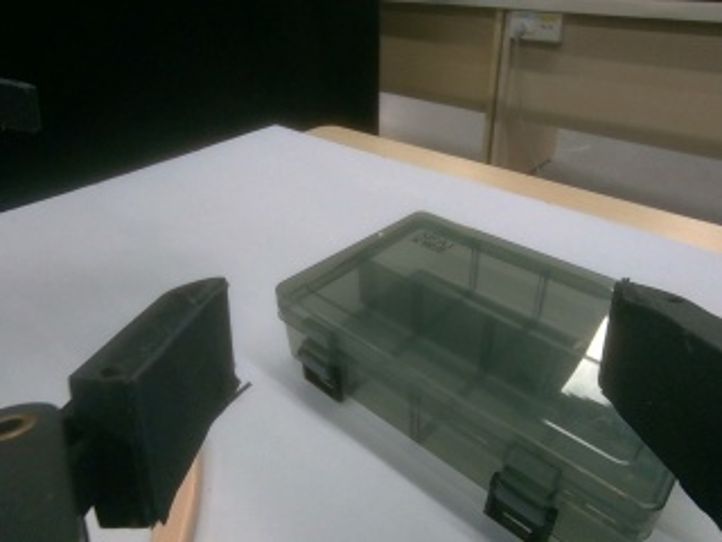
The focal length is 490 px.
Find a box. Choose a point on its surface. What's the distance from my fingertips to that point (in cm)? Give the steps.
Where the fingertips would meet: at (409, 308), depth ≈ 11.2 cm
Box: at (447, 324), depth ≈ 27.8 cm
Forward = object depth - fingertip depth = 27.8 - 11.2 = 16.6 cm
Right of the fingertips ≈ 3.5 cm
Down from the fingertips ≈ 2.1 cm
Distance = √(forward² + right² + down²) = √(16.6² + 3.5² + 2.1²) = 17.1 cm
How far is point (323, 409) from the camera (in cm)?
25.9
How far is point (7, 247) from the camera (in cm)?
40.4
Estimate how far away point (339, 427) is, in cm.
24.8
